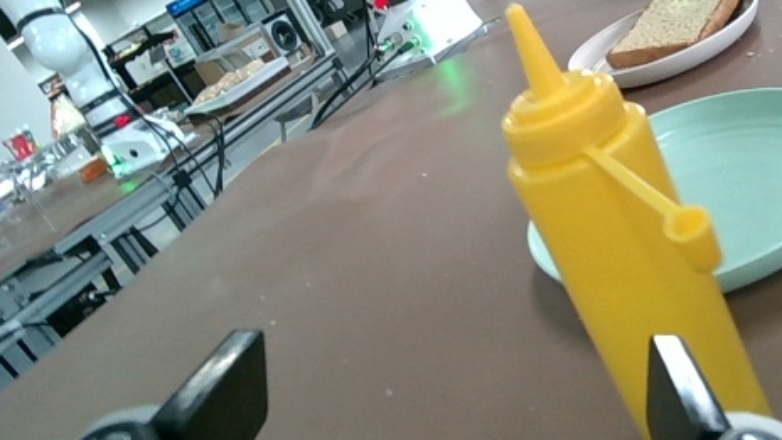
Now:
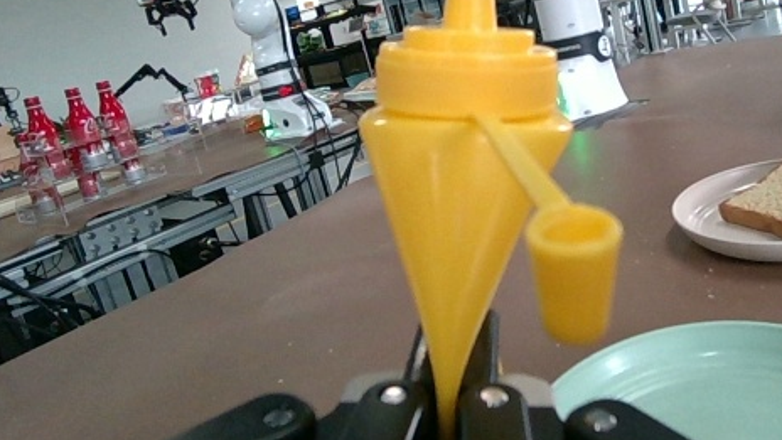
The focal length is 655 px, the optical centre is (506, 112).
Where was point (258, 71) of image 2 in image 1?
[83, 109]
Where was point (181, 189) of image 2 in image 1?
[40, 251]
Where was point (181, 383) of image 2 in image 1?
[167, 369]
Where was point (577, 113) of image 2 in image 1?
[440, 45]
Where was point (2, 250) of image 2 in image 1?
out of view
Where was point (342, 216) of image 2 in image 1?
[251, 197]
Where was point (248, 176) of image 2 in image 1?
[113, 215]
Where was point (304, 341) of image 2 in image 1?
[277, 289]
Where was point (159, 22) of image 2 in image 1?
out of view
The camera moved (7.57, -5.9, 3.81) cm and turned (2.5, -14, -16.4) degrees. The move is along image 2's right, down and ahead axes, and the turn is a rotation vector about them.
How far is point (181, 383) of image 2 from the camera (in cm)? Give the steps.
In image 1: (167, 369)
Lens distortion: small
Corrected for the turn = (167, 369) rotated by (-2.5, 14, 16.4) degrees = (290, 299)
Disparity in x = 290 − 181 = 109 px
Pixels from centre = 290 − 506 = -216 px
Depth = (focal length × move right − pixels from centre × move ahead) ÷ disparity = (655 × 7.57 − (-216) × 3.81) ÷ 109 = (4958.35 − (-822.96)) ÷ 109 = 5781.31 ÷ 109 = 53.0 cm
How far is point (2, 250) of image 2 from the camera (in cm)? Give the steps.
In image 1: out of view, so can't triangulate
Estimated depth ≈ 122.7 cm
